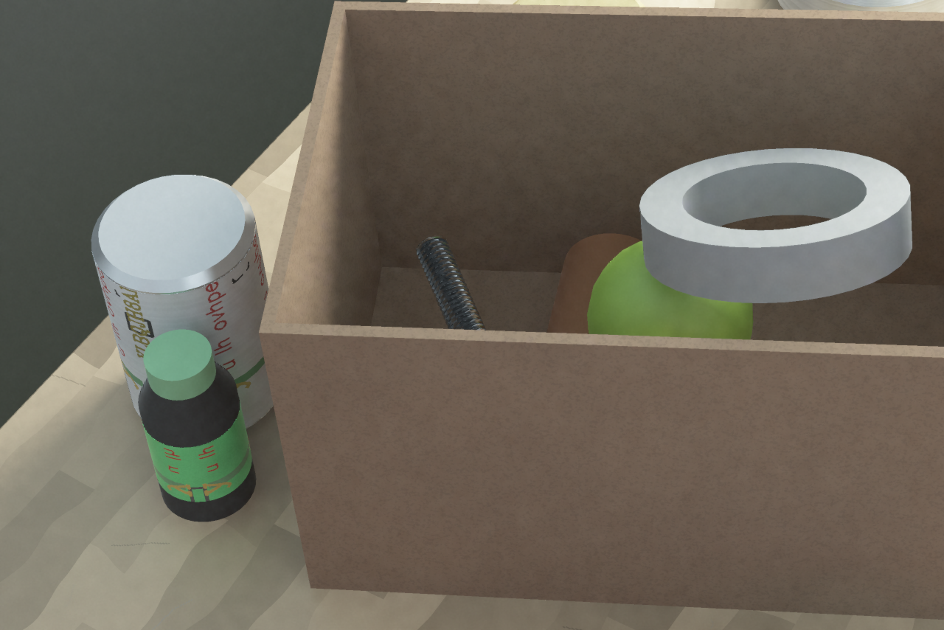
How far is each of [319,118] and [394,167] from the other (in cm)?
12.1

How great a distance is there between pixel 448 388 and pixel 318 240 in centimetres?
11.2

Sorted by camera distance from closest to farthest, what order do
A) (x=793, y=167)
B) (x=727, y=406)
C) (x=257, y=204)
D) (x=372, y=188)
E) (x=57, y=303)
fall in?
1. (x=727, y=406)
2. (x=793, y=167)
3. (x=372, y=188)
4. (x=257, y=204)
5. (x=57, y=303)

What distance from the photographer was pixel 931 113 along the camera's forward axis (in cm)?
110.9

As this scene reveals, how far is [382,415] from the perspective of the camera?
39.49 inches

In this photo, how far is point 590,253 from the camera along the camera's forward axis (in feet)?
3.75

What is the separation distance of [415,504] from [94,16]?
2.332ft

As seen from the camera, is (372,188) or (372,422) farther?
(372,188)

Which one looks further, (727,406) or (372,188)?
(372,188)

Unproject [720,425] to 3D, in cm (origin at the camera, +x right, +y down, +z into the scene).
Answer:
(9.9, 4.4, 98.3)

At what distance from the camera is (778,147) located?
1.14 meters

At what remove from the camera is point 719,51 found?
1095 mm

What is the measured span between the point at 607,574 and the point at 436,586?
77 mm

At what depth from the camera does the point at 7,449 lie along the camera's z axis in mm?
1166

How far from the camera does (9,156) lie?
5.350ft

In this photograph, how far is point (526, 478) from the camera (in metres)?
1.02

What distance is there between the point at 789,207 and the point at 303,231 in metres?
0.21

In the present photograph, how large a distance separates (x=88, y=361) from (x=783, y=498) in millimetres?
370

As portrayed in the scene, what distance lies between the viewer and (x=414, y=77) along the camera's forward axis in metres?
1.13

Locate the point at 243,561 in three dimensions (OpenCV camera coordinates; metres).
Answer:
(-0.103, 0.111, 1.111)

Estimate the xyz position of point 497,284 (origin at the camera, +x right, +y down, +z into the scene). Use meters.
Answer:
(0.012, -0.015, 1.211)

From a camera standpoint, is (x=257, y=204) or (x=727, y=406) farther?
(x=257, y=204)

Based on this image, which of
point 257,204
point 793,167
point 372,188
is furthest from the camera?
point 257,204
